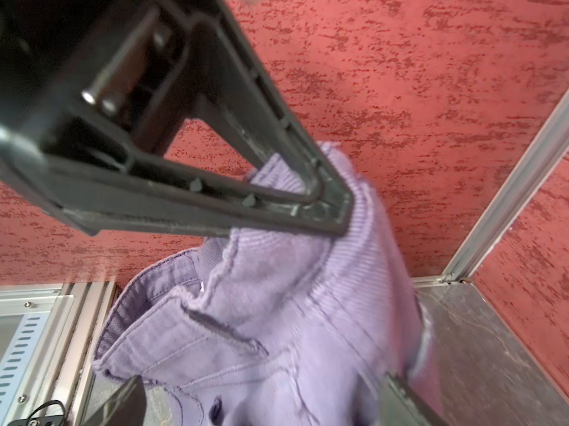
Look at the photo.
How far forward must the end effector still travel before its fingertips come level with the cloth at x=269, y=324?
Estimated 0.024 m.
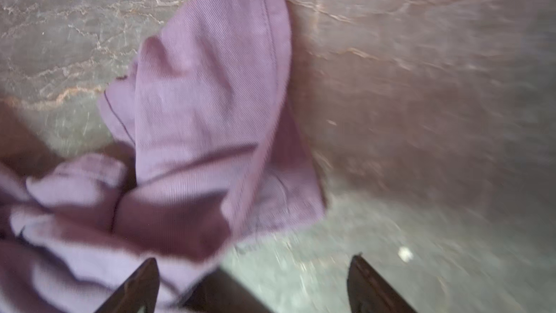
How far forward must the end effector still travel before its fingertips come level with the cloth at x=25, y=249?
Estimated 0.071 m.
